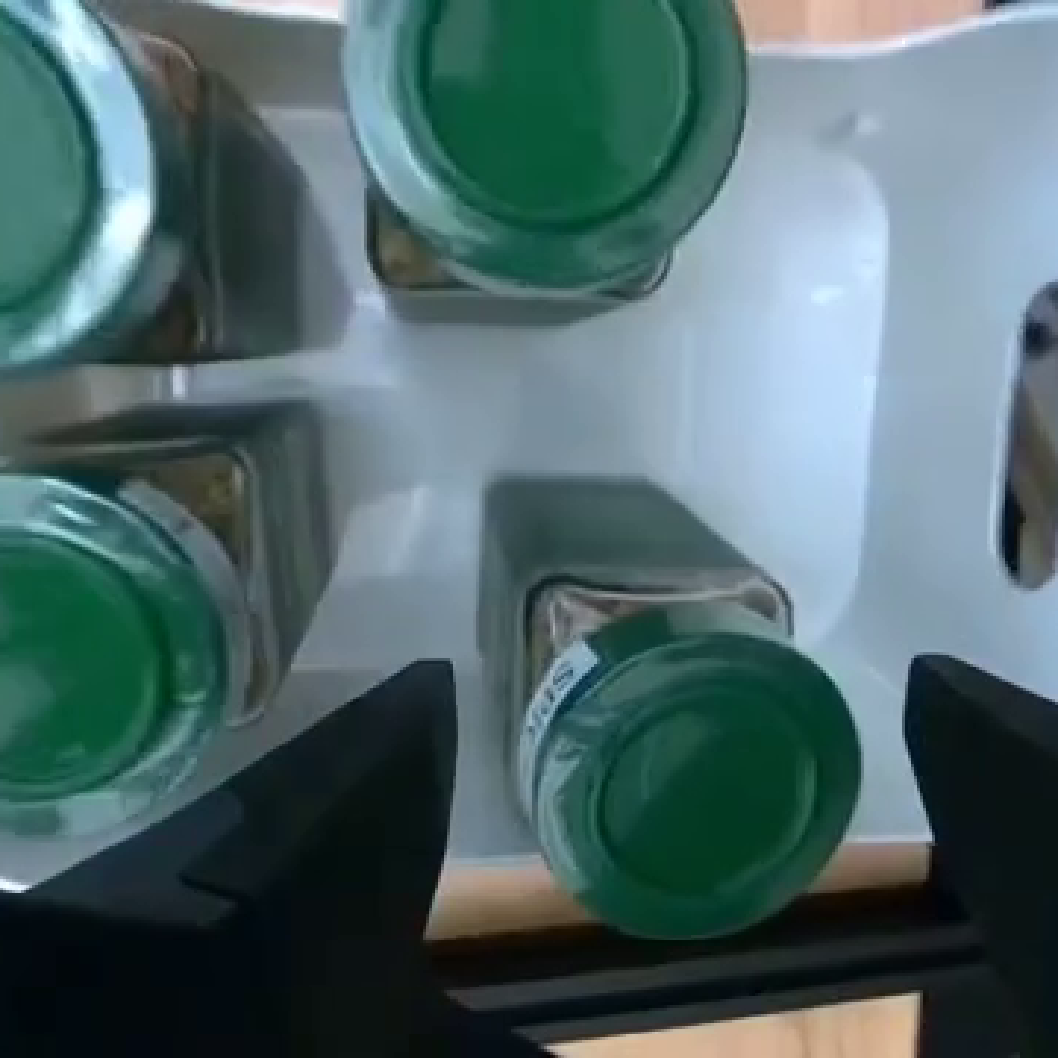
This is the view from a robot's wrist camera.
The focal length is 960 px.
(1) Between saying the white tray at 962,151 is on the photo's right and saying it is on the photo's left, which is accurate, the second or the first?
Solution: the first
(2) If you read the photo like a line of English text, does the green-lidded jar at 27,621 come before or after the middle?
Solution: before
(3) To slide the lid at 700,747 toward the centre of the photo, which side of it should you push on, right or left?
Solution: right
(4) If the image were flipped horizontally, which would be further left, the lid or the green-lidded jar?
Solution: the lid
